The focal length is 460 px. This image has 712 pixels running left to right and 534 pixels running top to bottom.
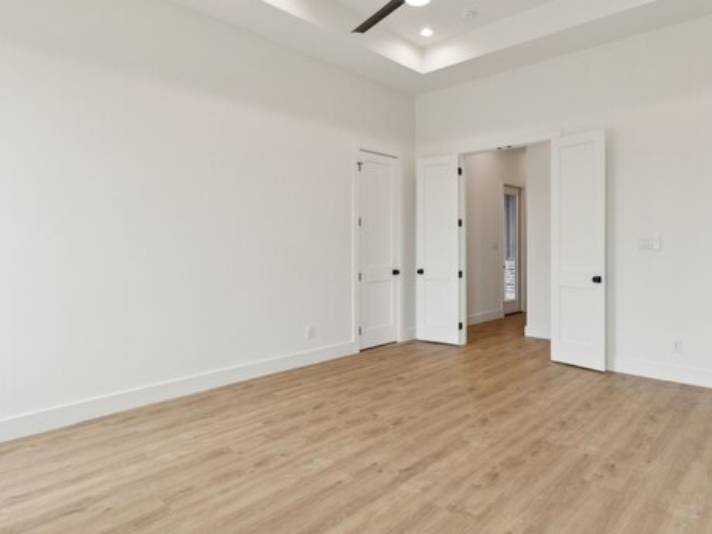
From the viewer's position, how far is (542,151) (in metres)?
6.39

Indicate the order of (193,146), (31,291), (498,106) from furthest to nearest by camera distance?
(498,106) > (193,146) > (31,291)

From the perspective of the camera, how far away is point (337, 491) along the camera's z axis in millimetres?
2550

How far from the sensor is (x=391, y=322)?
19.9 ft

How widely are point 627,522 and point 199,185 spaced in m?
3.99

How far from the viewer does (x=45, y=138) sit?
3.54 metres

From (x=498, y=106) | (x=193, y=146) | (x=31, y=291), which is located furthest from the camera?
(x=498, y=106)

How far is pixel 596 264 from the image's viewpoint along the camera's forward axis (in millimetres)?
4475

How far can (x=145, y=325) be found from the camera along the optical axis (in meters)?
4.05

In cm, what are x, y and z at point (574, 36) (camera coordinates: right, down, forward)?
(221, -233, 427)

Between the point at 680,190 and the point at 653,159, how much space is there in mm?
400

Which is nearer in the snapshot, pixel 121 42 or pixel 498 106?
pixel 121 42

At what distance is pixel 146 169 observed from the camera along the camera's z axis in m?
4.00

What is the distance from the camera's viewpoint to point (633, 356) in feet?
14.3

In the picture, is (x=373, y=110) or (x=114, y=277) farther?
(x=373, y=110)

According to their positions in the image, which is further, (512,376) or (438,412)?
(512,376)

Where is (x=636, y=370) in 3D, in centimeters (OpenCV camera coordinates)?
(281, 103, 432)

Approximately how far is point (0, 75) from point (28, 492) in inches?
105

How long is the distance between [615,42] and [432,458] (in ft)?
14.4

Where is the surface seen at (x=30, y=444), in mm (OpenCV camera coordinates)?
(-2148, 1176, 3397)

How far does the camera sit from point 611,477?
8.16ft

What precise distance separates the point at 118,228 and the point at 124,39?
1.53m

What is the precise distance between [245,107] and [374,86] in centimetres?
193
